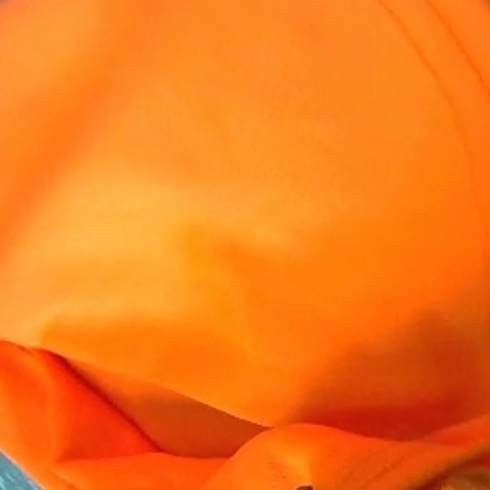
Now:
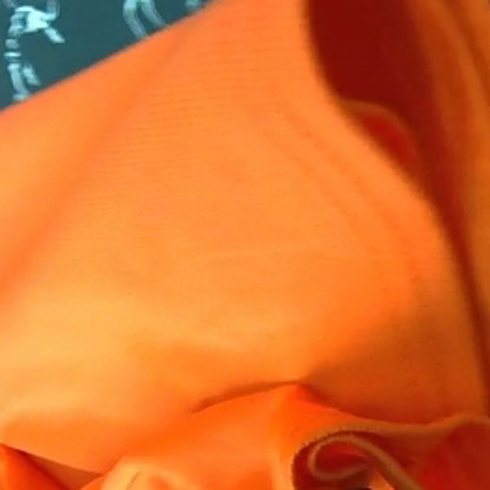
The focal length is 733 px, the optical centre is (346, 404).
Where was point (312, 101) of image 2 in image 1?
out of view
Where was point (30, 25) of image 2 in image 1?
out of view
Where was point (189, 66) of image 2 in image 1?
out of view
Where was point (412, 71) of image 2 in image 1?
out of view
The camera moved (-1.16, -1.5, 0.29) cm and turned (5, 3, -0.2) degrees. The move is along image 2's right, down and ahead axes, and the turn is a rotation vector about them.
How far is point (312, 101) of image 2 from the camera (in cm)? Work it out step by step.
Match in image 1: out of view, so can't triangulate
Depth by eye ≈ 11.1 cm
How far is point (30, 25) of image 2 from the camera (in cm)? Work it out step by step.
Match in image 1: out of view, so can't triangulate
Depth by eye ≈ 16.5 cm
